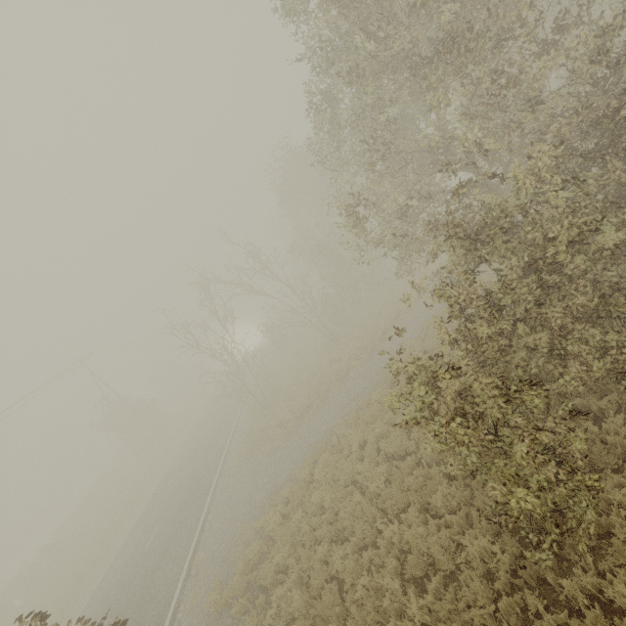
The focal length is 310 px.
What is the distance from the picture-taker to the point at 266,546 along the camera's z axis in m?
10.3

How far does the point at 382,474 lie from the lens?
936 cm

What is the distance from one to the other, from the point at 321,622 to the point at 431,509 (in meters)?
3.42

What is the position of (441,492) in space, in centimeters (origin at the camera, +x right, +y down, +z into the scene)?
(300, 419, 730)

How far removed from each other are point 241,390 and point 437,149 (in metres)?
17.9

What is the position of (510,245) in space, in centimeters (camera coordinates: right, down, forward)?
(413, -140, 655)

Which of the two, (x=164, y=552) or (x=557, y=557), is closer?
(x=557, y=557)

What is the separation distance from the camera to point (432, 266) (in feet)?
72.6

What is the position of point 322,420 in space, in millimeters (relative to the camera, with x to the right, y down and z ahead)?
(453, 5218, 15250)

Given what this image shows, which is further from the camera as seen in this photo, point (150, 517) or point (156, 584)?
point (150, 517)

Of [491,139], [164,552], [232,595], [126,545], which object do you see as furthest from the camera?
[126,545]

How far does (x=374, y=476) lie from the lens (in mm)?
9406

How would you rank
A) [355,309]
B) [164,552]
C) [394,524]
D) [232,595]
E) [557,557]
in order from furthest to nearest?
1. [355,309]
2. [164,552]
3. [232,595]
4. [394,524]
5. [557,557]

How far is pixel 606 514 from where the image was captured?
5.54 metres

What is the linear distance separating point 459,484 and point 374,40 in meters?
11.2

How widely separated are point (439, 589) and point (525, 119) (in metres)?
9.79

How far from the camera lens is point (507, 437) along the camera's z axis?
171 inches

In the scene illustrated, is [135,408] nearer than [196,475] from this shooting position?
No

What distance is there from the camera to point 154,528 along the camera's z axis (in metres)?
16.4

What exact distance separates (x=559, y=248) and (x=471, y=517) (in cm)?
593

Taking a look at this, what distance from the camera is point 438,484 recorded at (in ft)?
25.2

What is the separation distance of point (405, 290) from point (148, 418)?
3081cm
